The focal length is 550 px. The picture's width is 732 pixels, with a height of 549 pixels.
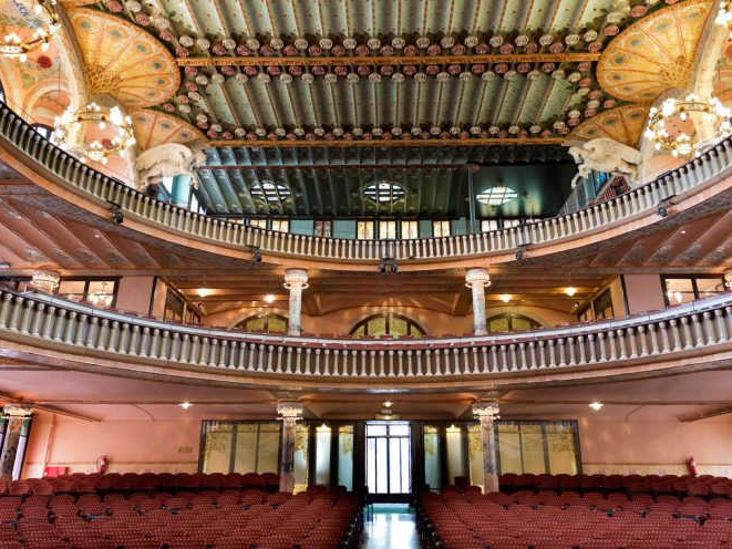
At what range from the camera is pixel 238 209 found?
950 inches

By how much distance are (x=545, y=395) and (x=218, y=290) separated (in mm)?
12804

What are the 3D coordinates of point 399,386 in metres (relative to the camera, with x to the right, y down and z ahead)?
(0.90, 3.03, 14.88)

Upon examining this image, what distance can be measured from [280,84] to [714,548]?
16137mm

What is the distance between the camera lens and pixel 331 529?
337 inches

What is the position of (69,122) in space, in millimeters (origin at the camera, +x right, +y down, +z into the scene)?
(-7816, -4013, 14724)

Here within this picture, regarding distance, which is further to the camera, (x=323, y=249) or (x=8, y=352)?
(x=323, y=249)

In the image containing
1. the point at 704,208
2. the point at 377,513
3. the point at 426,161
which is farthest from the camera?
the point at 426,161

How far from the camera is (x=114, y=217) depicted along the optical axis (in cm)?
1517

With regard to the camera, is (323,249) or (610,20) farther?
(323,249)

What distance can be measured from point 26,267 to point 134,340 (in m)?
7.97

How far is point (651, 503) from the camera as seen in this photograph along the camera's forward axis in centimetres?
1209

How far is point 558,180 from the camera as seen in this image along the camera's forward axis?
21.9m

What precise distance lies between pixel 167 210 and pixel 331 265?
5.54 meters

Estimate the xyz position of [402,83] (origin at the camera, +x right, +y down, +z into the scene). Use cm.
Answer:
(118, -612, 1770)

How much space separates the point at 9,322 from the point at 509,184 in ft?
58.1

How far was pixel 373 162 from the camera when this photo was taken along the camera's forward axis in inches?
833

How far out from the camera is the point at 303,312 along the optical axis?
75.8 ft

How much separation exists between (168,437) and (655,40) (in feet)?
66.5

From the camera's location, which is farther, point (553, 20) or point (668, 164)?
point (668, 164)

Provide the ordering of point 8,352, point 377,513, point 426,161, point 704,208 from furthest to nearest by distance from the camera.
point 426,161, point 377,513, point 704,208, point 8,352

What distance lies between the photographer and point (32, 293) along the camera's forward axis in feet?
38.9

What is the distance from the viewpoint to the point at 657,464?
18949 millimetres
